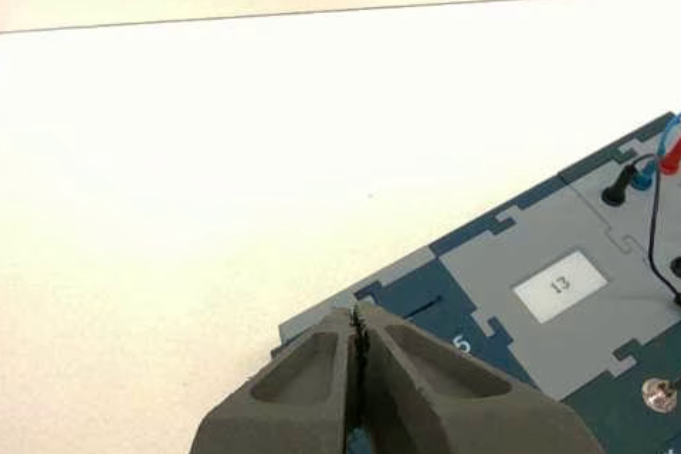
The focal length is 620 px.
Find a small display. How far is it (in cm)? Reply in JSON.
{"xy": [571, 278], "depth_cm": 34.8}
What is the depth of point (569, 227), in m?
0.363
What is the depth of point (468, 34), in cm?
48.2
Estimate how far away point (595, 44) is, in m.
0.470
